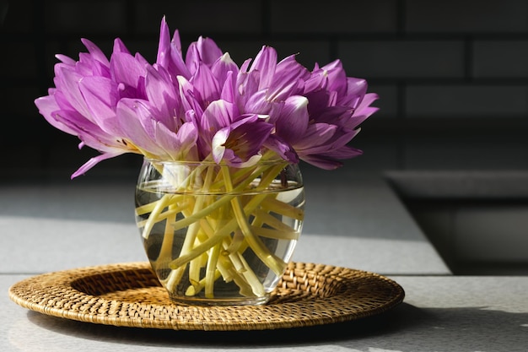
Query: Say the depth of the woven rattan placemat.
[1] 109.4 cm [2] 61.8 cm
Result: 1
Query: How far would I have to move to get from the woven rattan placemat located at (161, 313) to the yellow flower stem located at (192, 235) in a straight line?
[1] 2.9 cm [2] 7.2 cm [3] 1.8 cm [4] 4.6 cm
Result: 2
Query: Can you tell how far the bouquet of purple flowers located at (217, 142) is from the camera?
[1] 106.3 cm [2] 52.4 cm
Result: 1
Query: What's the distance from my viewpoint to the round glass vase located at (219, 228)?
[1] 62.3 cm [2] 366.6 cm [3] 203.1 cm [4] 112.5 cm
Result: 4
